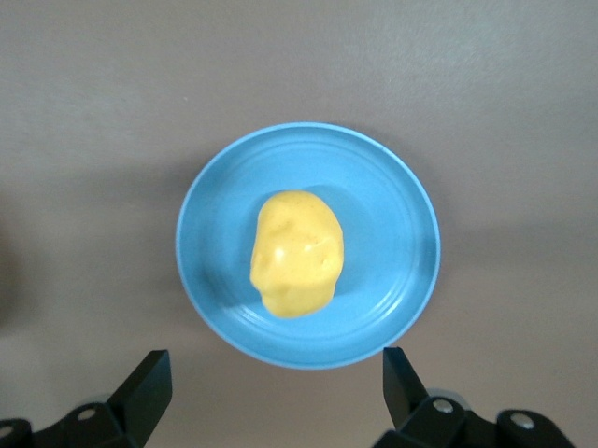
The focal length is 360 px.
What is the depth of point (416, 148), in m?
0.269
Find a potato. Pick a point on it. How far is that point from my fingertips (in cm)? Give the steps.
Where the fingertips would meet: at (277, 356), depth ≈ 16.4 cm
Potato: at (297, 252), depth ≈ 23.9 cm
Forward = object depth - fingertip depth = 23.9 - 16.4 = 7.5 cm
Right of the fingertips ≈ 0.8 cm
Down from the fingertips ≈ -4.2 cm
Total distance = sqrt(forward^2 + right^2 + down^2) = sqrt(7.5^2 + 0.8^2 + (-4.2)^2) = 8.6 cm
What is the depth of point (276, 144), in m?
0.268
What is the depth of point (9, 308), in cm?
34.6
